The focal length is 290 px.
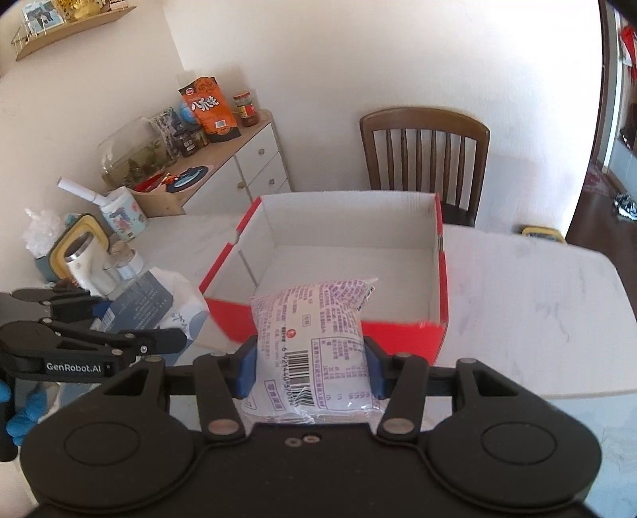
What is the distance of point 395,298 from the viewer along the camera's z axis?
0.398 meters

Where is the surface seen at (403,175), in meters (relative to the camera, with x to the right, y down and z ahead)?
(0.344, -0.362, 1.041)

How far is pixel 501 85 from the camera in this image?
2.232 ft

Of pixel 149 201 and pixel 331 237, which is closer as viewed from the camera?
pixel 331 237

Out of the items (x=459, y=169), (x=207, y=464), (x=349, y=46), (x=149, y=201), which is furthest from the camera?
(x=459, y=169)

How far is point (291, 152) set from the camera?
1169 mm

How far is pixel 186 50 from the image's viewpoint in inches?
35.00

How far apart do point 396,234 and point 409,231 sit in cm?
2.2

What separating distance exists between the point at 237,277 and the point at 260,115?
906 millimetres

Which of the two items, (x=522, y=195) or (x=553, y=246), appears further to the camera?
(x=522, y=195)

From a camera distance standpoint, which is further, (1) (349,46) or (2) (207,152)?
(2) (207,152)

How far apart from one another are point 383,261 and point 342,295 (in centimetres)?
32.0

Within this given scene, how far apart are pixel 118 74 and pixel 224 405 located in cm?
113.6

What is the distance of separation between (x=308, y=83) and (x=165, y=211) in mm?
674

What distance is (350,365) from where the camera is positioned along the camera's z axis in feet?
0.380

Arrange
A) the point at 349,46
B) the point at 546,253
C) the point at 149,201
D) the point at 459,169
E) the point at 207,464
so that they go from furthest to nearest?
1. the point at 459,169
2. the point at 349,46
3. the point at 149,201
4. the point at 546,253
5. the point at 207,464

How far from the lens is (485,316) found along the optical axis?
1.131ft

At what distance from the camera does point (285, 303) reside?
141 millimetres

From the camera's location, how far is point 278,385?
116 millimetres

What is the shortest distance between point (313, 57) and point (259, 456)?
3.623 ft

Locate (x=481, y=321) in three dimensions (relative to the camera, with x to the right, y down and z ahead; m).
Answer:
(0.224, 0.066, 0.342)

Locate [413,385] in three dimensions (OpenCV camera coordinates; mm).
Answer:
(28, 32, 75)

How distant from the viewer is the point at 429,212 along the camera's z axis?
0.391 m
